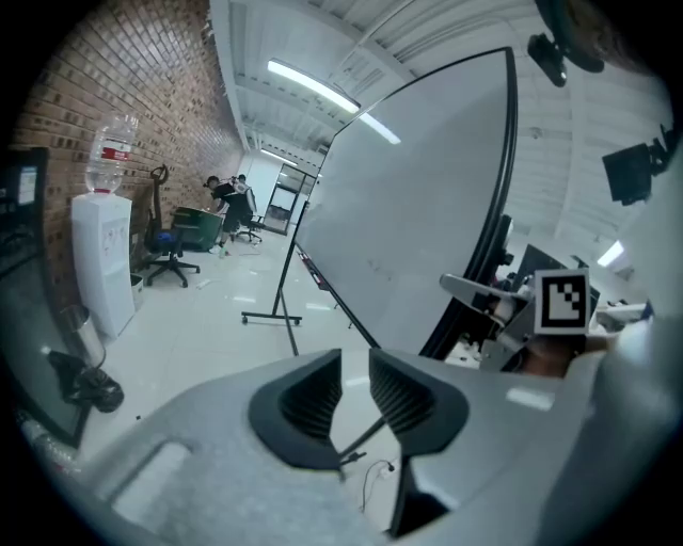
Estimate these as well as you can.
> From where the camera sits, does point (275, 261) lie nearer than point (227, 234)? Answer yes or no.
no
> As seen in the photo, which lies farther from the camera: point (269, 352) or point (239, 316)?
point (239, 316)
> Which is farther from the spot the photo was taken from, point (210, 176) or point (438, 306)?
point (210, 176)
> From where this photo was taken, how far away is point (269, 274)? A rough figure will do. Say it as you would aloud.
two hundred thirteen centimetres
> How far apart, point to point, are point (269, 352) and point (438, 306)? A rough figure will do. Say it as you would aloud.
one hundred eighteen centimetres
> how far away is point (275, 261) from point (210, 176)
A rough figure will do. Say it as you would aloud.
one hundred ninety-two centimetres
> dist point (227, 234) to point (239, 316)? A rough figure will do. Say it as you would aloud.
one hundred sixty-two centimetres
